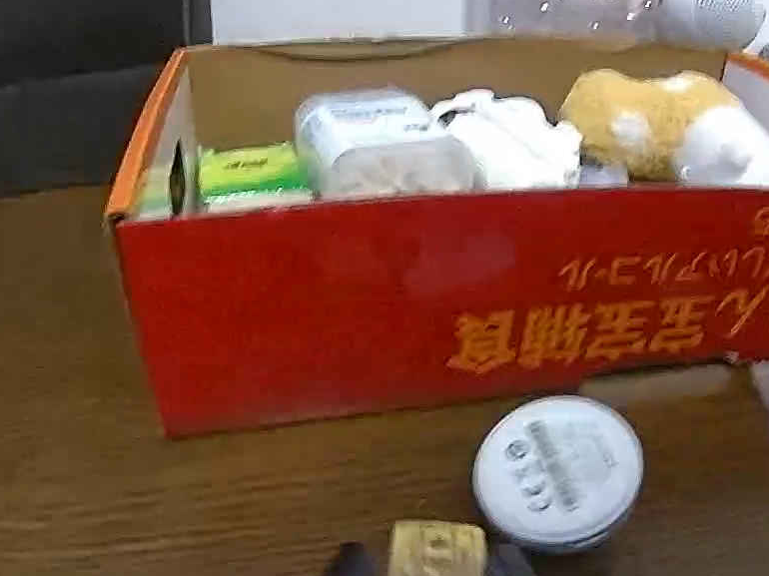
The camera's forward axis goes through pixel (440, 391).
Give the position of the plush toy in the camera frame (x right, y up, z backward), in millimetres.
(117, 131, -352)
